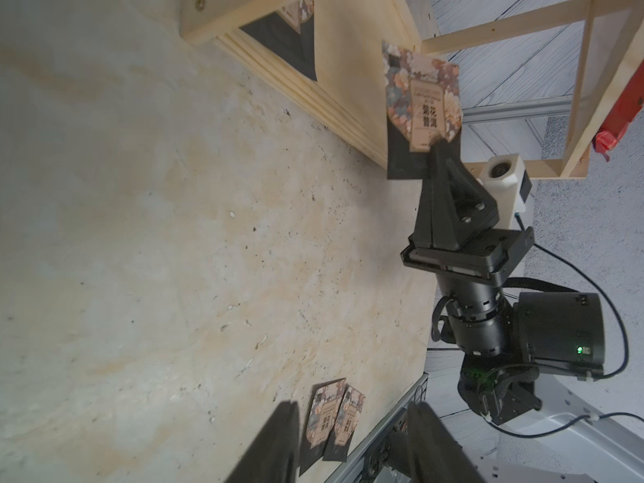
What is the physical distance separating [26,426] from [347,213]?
10.94 inches

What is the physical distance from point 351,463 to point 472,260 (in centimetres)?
37.8

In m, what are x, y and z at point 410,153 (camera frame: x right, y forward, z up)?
(0.066, 0.194, 0.059)

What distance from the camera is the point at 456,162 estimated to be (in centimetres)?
20.2

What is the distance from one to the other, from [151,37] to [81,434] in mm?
193

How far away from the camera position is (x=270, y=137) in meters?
0.22

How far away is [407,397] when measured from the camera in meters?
0.61

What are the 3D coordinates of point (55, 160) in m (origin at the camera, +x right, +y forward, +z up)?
(-0.114, 0.130, 0.032)

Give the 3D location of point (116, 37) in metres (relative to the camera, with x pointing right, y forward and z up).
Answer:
(-0.096, 0.143, 0.090)

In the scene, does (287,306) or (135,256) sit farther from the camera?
(287,306)

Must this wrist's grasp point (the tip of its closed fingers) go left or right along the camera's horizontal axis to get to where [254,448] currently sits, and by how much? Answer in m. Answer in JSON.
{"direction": "left", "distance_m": 0.026}

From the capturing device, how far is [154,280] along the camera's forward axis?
16.5 cm

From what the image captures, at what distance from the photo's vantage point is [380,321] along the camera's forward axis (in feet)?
1.45

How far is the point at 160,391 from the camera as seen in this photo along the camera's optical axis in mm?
173

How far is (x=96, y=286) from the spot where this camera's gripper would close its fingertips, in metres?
0.14

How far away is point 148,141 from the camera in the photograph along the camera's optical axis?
15.7cm

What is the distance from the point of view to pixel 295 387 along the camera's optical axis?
278mm

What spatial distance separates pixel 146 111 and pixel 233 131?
5.2cm

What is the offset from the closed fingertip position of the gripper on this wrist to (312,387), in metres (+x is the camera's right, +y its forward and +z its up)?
(-0.019, 0.212, -0.102)

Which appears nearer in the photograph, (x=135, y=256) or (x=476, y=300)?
(x=135, y=256)

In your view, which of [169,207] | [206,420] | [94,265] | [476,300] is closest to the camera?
[94,265]

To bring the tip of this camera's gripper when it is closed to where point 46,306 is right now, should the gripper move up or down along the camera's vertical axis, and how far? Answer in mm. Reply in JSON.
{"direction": "up", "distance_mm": 28}

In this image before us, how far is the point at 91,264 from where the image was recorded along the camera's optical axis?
142 millimetres

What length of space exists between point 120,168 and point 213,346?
4.70 inches

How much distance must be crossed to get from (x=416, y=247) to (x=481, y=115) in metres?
0.69

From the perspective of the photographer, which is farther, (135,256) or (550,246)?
(550,246)

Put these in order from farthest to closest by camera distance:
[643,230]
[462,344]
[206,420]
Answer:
[643,230], [462,344], [206,420]
